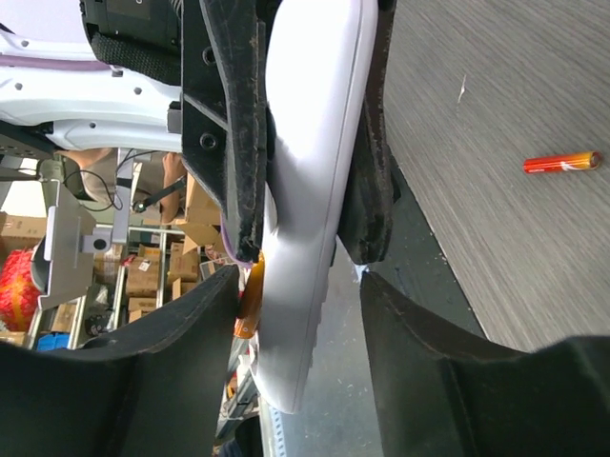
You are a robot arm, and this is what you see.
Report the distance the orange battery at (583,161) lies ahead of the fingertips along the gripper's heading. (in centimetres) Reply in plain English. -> That'd be 8.7 cm.
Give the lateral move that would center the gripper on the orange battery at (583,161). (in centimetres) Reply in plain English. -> Something like 16.5 cm to the right.
